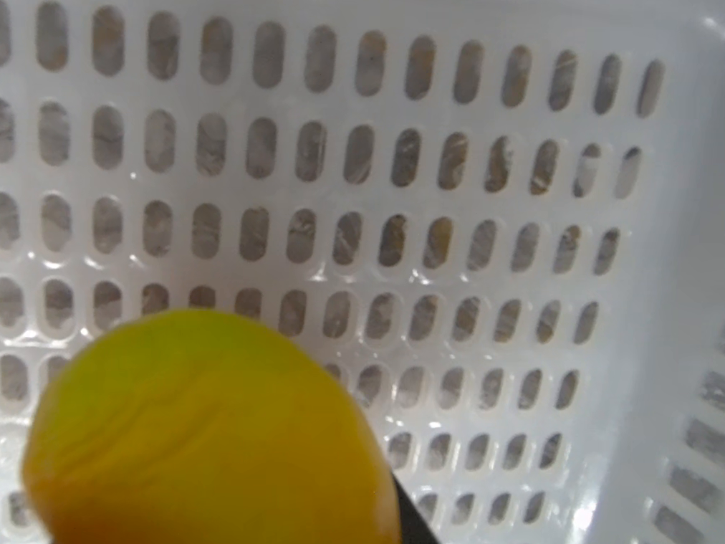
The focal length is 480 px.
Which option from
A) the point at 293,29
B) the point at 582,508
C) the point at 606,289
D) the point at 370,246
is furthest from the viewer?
the point at 582,508

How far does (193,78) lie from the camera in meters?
0.08

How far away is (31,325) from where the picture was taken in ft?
0.28

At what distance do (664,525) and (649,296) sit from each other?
0.157 ft

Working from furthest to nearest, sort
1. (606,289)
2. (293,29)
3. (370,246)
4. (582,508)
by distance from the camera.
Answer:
(582,508)
(606,289)
(370,246)
(293,29)

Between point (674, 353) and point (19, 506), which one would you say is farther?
point (674, 353)

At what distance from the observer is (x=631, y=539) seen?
0.14 meters

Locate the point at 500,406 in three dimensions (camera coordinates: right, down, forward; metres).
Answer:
(0.029, 0.028, 0.125)

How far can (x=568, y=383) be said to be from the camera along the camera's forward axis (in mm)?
129

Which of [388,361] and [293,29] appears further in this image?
[388,361]

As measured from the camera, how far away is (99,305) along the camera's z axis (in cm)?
8.7

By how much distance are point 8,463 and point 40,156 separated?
64mm

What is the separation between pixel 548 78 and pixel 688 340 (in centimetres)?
5.9

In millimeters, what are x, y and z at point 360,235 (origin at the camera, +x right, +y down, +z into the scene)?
(-1, -7, 100)

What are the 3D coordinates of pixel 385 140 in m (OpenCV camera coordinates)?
(0.004, -0.024, 0.094)

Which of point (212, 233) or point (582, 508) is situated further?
point (582, 508)

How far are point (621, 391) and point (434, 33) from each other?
0.291 feet

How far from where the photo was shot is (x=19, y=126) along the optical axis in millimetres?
71

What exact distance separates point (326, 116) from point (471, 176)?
0.105 ft

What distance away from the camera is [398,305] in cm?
10.8

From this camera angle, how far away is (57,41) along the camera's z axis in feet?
0.23

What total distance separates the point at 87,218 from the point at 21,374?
0.114 feet

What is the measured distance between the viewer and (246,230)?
9.2 cm
